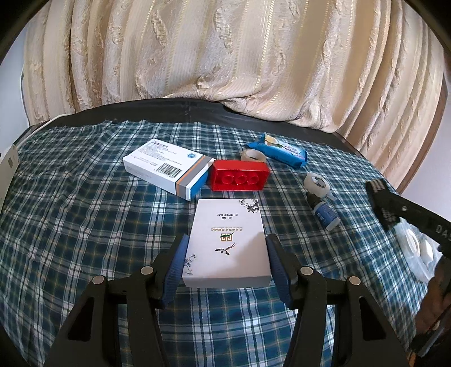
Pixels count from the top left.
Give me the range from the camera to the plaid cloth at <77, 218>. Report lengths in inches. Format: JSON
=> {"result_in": 5.2}
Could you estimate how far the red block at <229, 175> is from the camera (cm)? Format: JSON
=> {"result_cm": 19.0}
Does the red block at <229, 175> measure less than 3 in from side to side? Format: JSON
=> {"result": true}
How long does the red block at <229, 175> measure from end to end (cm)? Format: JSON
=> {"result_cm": 6.9}
